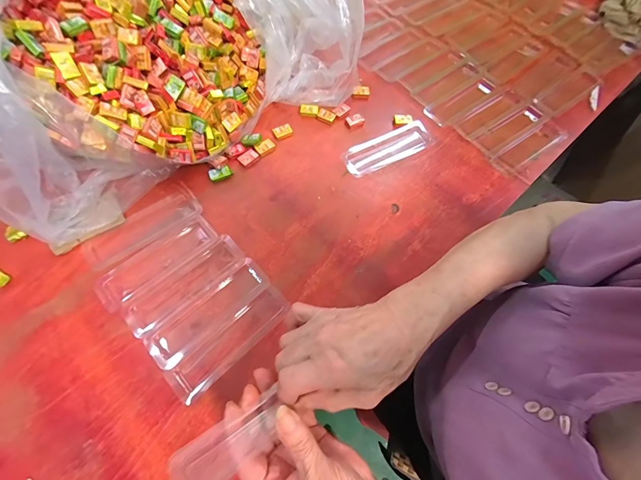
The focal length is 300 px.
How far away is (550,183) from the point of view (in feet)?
2.817

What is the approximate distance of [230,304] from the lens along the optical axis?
1.134 ft

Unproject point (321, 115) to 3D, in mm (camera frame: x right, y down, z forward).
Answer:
(1, -183, 449)

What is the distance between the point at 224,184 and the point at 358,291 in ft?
0.732

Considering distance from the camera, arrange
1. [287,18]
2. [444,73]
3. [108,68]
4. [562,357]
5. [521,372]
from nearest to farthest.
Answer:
1. [562,357]
2. [521,372]
3. [108,68]
4. [287,18]
5. [444,73]

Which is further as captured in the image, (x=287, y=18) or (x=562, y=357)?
(x=287, y=18)

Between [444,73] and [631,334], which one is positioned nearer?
[631,334]

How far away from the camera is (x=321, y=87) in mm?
474

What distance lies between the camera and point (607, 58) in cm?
53.0

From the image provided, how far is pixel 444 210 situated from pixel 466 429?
0.248 m

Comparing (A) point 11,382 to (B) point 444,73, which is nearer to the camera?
(A) point 11,382

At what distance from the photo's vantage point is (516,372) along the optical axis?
300 millimetres

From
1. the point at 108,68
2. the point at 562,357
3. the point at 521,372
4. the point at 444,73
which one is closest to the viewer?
the point at 562,357

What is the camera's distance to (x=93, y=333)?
329 millimetres

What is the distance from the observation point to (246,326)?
0.338 m

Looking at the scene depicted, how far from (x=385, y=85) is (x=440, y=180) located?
0.609 feet

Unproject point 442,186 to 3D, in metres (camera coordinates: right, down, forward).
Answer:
(0.167, -0.073, 0.416)

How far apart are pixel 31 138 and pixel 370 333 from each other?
327 mm

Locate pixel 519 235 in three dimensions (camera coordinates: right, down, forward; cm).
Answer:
(19.6, -0.4, 30.0)

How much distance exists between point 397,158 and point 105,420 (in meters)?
0.450

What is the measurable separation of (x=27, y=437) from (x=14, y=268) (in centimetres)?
18.1

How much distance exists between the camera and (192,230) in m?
0.374

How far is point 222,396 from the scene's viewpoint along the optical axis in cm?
30.8
